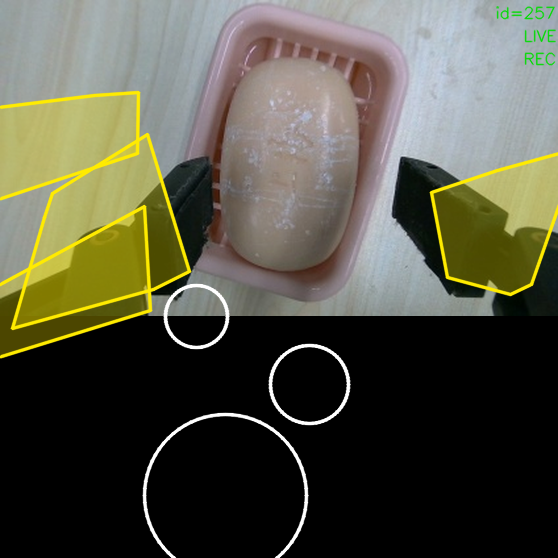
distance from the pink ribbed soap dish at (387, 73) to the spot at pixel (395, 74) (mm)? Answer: around 3 mm
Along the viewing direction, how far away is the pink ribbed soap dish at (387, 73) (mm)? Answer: around 124 mm
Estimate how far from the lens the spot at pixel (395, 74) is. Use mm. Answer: around 123 mm
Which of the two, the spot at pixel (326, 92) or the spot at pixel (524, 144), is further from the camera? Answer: the spot at pixel (524, 144)
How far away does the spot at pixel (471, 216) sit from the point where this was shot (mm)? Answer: around 67 mm
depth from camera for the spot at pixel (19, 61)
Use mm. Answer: around 158 mm
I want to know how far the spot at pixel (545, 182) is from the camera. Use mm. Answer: around 150 mm
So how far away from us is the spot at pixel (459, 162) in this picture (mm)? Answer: around 151 mm
